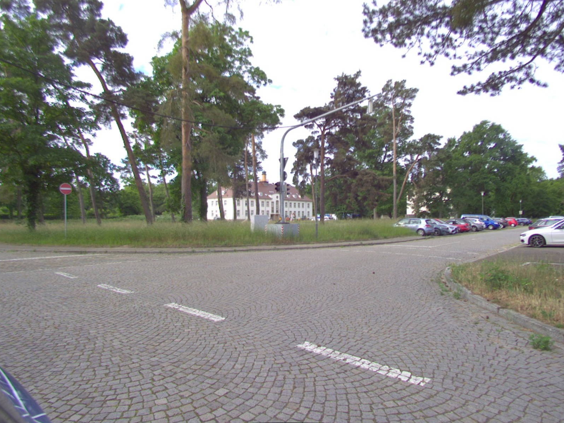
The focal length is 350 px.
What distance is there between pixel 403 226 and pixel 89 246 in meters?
22.2

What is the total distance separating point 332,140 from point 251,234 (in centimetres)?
1752

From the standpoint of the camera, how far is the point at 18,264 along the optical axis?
12654 millimetres

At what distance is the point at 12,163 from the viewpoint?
20.1 m

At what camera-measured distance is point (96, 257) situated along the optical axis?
15532mm

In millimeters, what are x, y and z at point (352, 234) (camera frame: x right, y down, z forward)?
(4558, 1458, 22664)

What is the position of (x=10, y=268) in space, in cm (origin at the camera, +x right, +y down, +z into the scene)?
(-860, 176, 1132)

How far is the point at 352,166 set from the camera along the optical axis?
32.5 m

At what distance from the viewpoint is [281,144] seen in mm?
20600

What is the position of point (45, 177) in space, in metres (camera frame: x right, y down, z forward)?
(-15.16, -2.10, 22.87)

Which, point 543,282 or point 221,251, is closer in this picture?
point 543,282

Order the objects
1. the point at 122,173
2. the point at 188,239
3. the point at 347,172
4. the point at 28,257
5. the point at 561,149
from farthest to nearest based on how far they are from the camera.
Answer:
the point at 561,149 → the point at 122,173 → the point at 347,172 → the point at 188,239 → the point at 28,257

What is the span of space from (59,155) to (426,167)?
69.1 metres

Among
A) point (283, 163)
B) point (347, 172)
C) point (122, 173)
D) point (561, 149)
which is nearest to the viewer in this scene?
point (283, 163)

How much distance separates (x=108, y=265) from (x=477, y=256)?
14.5 meters

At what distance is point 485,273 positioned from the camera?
25.1 feet

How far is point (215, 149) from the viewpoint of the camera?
65.2ft

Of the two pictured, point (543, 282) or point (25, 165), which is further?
point (25, 165)

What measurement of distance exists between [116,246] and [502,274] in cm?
1723

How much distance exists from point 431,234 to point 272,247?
15751mm

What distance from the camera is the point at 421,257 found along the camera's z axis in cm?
1390

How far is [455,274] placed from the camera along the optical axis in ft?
28.0

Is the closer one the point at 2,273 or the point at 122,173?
the point at 2,273
